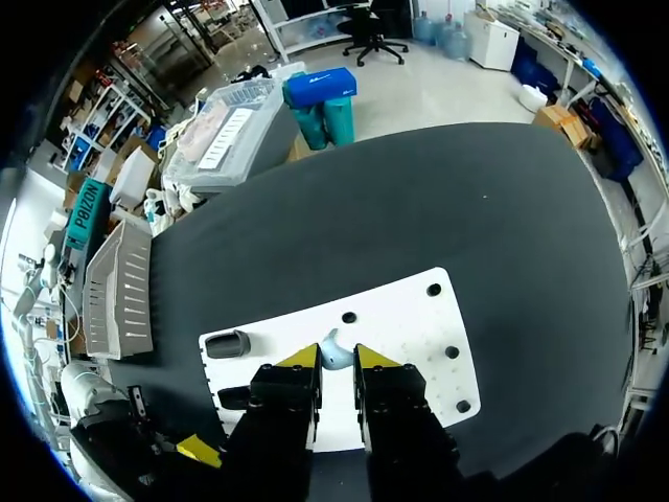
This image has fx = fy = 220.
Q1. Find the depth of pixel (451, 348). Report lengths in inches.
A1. Estimated at 7in.

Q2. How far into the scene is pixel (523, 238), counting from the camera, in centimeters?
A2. 18cm, roughly.

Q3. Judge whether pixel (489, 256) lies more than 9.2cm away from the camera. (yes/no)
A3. Yes

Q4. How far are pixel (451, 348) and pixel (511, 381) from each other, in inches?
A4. They're about 4in apart.

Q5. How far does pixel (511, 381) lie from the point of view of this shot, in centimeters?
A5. Roughly 15cm from the viewpoint.

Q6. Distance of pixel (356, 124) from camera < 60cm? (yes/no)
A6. No

